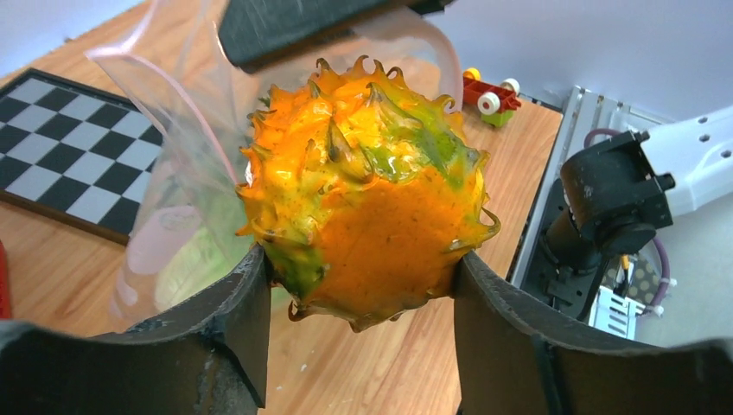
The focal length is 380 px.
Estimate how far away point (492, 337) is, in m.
0.094
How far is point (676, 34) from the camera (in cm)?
48.7
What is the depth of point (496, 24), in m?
0.580
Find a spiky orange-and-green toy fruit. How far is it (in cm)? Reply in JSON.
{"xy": [365, 198], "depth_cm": 10.4}
